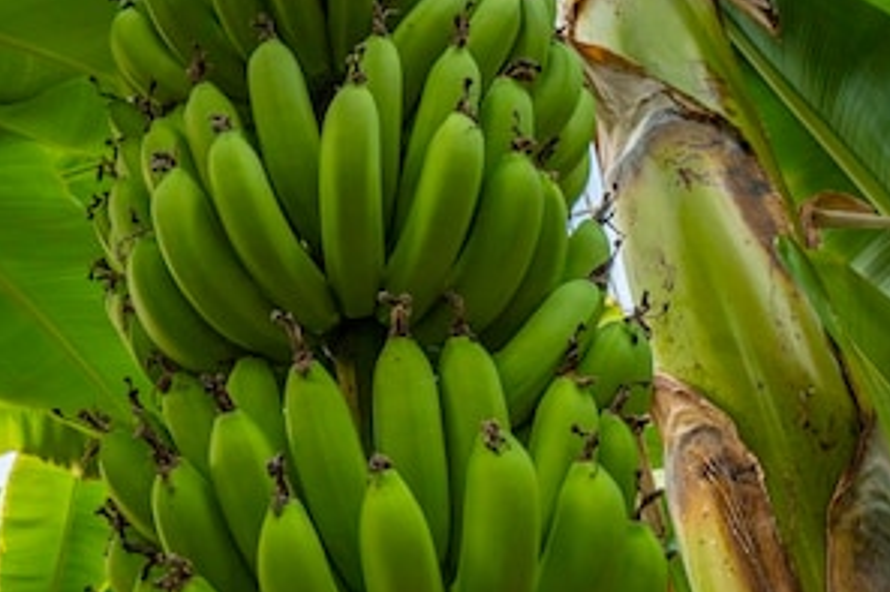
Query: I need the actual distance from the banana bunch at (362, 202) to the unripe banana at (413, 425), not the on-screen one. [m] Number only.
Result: 0.181
